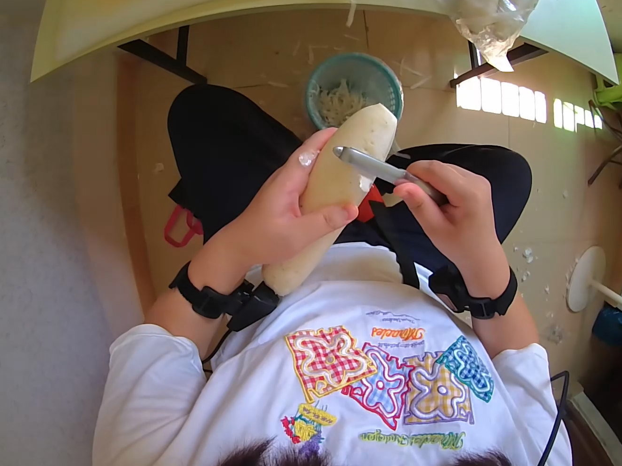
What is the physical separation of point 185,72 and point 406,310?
894mm

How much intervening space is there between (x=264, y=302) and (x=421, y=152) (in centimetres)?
62.9

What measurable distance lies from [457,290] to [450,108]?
0.891 m

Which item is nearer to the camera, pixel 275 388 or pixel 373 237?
pixel 275 388

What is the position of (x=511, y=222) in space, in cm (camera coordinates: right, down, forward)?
(40.8, -1.7, 48.5)

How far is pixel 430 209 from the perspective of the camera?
23.2 centimetres

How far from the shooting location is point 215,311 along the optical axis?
28.8 centimetres

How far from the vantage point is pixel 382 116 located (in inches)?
8.31

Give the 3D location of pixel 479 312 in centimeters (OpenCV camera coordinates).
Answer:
(19.3, 9.2, 28.1)

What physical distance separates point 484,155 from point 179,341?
0.643 meters

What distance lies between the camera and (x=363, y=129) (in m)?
0.212

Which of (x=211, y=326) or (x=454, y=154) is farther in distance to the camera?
(x=454, y=154)

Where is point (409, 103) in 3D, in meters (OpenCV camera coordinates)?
(0.365, -0.463, 0.930)

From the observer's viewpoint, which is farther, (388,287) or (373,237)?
(373,237)

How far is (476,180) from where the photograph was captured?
0.222m

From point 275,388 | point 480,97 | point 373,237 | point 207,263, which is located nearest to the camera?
point 275,388

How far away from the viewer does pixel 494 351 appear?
286 millimetres

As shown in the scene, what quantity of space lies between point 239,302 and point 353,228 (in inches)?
8.48

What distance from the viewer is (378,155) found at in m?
0.222

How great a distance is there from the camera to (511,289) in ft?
0.862

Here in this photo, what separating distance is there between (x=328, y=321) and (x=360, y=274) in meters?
0.085

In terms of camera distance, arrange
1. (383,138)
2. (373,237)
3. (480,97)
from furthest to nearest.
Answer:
(480,97)
(373,237)
(383,138)

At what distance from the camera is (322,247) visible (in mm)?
278
